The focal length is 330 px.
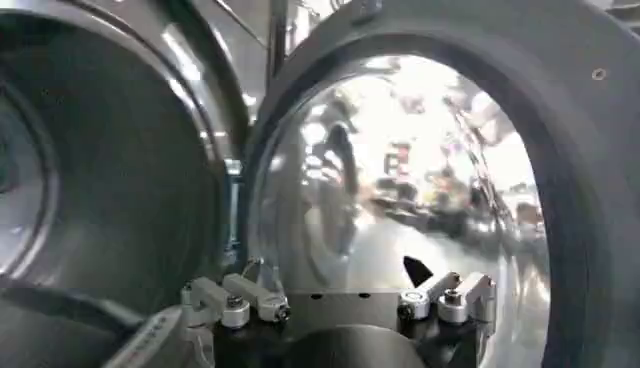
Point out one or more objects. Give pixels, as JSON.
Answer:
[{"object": "door", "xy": [420, 180]}]

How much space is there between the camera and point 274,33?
681 mm

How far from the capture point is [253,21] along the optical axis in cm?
60.3

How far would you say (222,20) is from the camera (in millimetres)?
502
